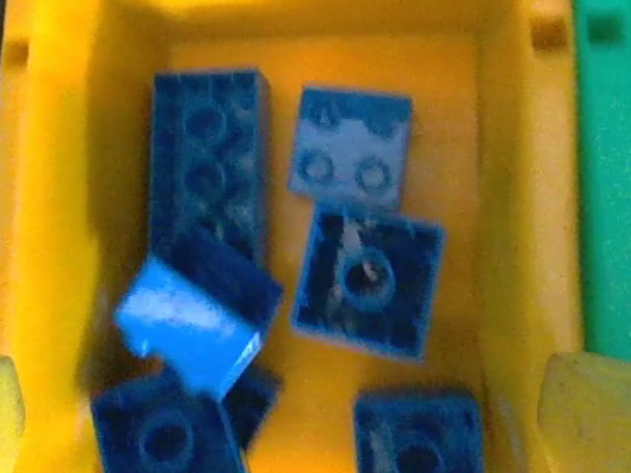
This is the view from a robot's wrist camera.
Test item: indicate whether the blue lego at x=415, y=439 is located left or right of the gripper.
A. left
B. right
B.
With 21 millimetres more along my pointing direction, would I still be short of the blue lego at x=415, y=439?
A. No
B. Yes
B.
